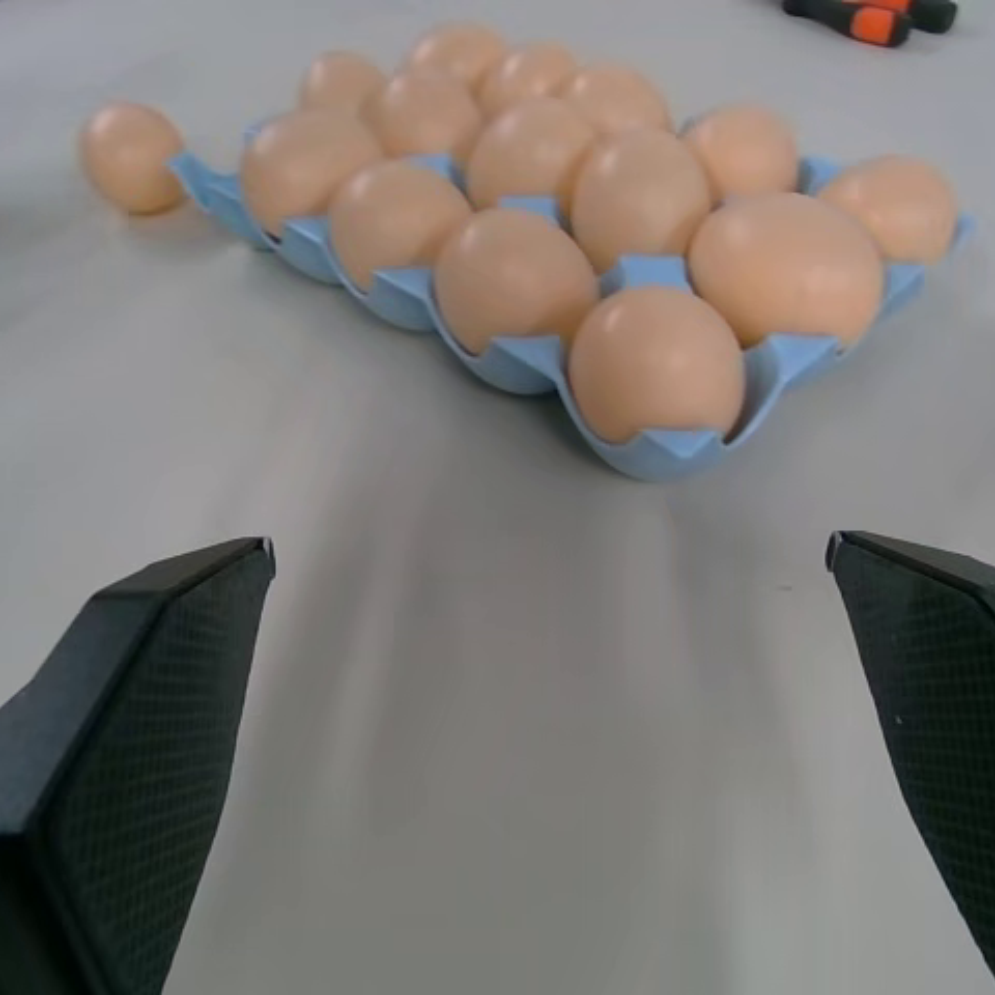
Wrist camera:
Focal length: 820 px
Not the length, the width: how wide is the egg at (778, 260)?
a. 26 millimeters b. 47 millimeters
b. 47 millimeters
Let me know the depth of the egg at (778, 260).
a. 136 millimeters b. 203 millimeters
b. 203 millimeters
